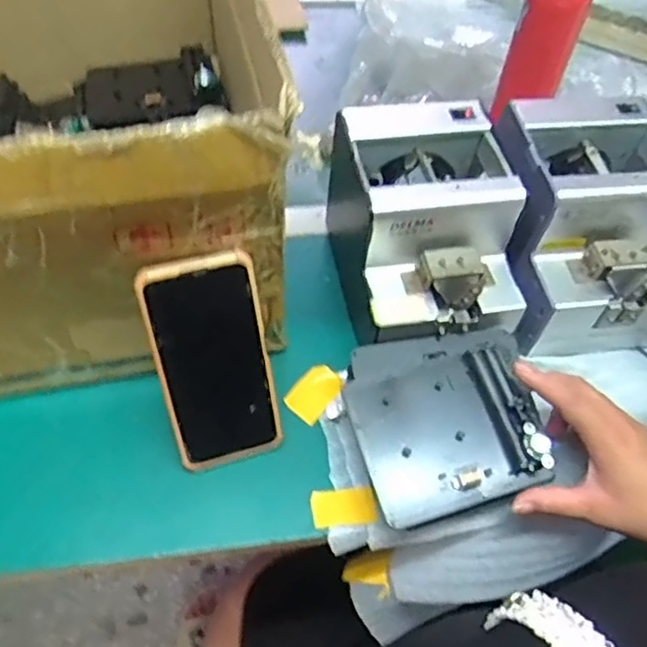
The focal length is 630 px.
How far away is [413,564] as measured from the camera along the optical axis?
1.645 ft

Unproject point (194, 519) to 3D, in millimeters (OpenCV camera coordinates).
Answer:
(-96, 145, 464)

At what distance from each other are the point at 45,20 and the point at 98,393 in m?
0.428

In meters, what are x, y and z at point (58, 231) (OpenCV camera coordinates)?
(-0.161, -0.056, 0.380)

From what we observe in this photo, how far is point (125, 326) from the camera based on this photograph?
475 millimetres

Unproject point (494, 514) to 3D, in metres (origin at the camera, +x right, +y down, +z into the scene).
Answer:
(0.127, 0.141, 0.465)

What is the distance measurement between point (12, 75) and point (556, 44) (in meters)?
0.606

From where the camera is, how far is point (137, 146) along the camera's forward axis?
1.156 ft

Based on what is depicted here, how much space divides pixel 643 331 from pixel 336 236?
29.0cm

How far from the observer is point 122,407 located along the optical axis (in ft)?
1.677

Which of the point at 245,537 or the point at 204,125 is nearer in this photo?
the point at 204,125

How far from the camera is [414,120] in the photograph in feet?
1.710

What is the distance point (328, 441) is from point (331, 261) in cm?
19.1

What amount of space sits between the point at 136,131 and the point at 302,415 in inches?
10.56

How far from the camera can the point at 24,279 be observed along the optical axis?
15.99 inches

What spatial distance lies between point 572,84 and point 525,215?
1.193 feet

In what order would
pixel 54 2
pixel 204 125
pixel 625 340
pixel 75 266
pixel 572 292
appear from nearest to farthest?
pixel 204 125, pixel 75 266, pixel 572 292, pixel 625 340, pixel 54 2

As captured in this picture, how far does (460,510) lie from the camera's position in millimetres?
457

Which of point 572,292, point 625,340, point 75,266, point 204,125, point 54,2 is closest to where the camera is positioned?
point 204,125

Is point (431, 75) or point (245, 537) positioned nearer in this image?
point (245, 537)

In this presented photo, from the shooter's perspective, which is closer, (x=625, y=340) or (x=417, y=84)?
(x=625, y=340)

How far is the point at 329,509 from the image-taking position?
0.474 m

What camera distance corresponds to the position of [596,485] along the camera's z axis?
0.448 meters
